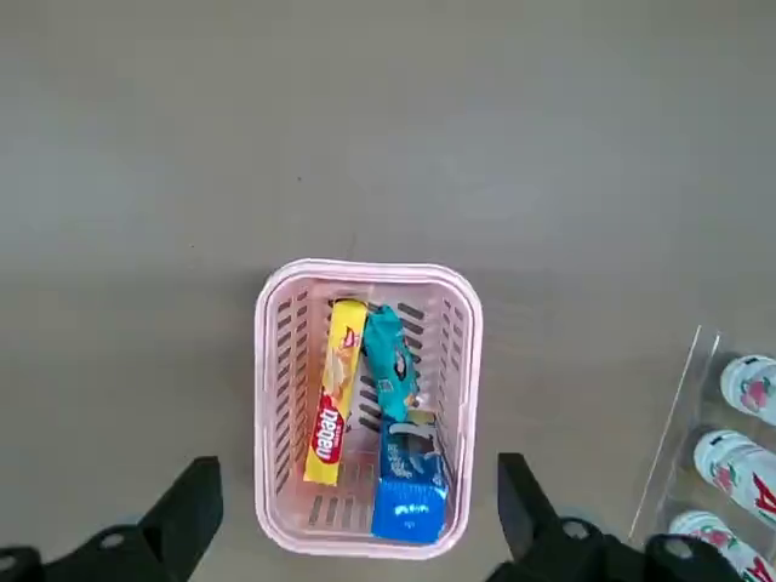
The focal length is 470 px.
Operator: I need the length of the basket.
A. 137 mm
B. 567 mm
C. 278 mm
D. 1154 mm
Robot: C
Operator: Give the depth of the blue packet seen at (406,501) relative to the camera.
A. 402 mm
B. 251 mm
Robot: A
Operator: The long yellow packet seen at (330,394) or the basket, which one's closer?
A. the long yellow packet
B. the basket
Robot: B
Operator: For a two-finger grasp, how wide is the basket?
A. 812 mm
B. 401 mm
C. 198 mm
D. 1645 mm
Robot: C
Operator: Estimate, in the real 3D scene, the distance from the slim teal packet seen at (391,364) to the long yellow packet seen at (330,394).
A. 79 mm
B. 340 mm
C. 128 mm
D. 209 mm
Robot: A
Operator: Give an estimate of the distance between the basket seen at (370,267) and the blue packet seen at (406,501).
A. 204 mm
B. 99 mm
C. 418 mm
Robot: A
